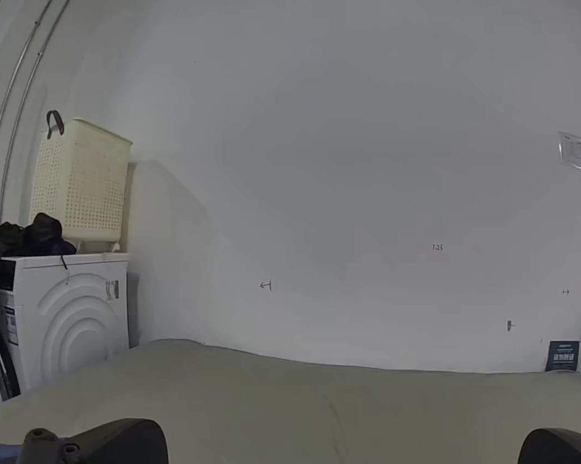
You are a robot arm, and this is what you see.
Prompt: what is distance of the cream basket to the camera
Response: 40.4 inches

Prompt: I want to know how far the point at x=233, y=344 is from the camera.
Response: 47.6 inches

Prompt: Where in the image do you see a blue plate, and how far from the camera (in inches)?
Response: not in the image

